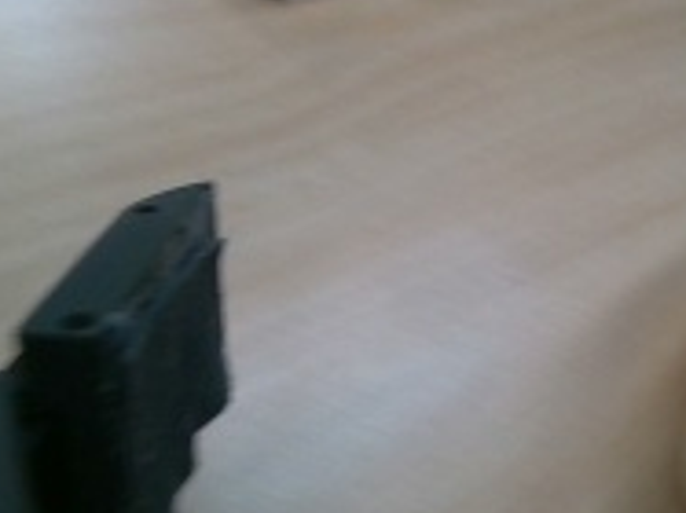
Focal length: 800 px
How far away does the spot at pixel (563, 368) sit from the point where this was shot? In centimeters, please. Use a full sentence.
The camera is separated from the spot at pixel (563, 368) by 15.1 centimeters.

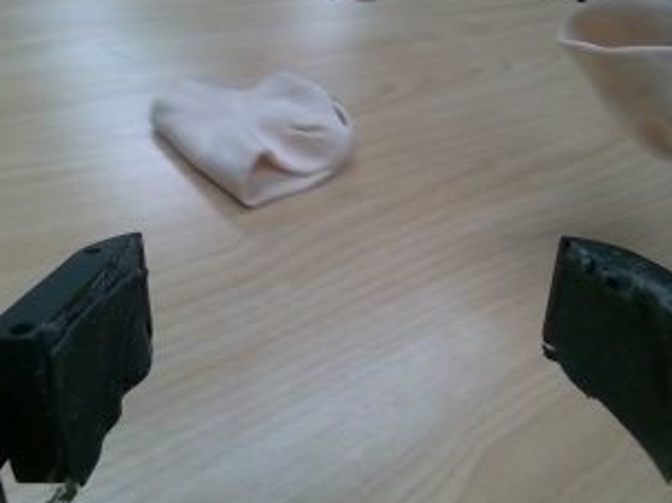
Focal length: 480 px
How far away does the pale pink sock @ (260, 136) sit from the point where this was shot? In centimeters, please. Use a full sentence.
The camera is separated from the pale pink sock @ (260, 136) by 23.5 centimeters.

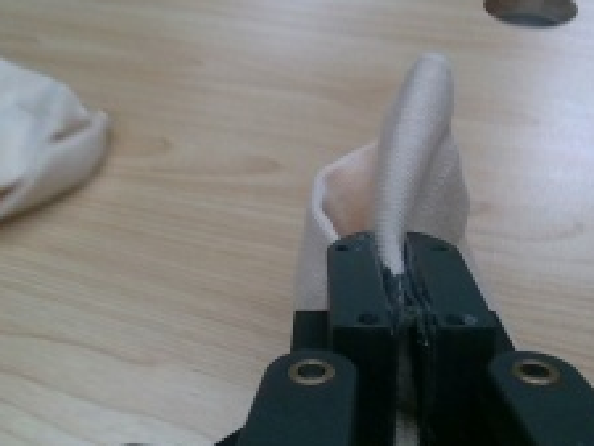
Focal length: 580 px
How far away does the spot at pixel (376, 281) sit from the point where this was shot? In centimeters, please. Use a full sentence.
The camera is separated from the spot at pixel (376, 281) by 8.6 centimeters.

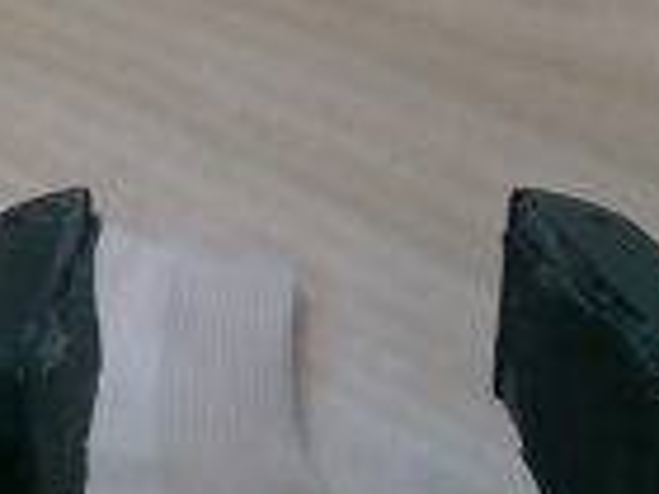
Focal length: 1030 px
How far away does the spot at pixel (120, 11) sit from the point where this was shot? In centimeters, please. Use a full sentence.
The camera is separated from the spot at pixel (120, 11) by 19.2 centimeters.

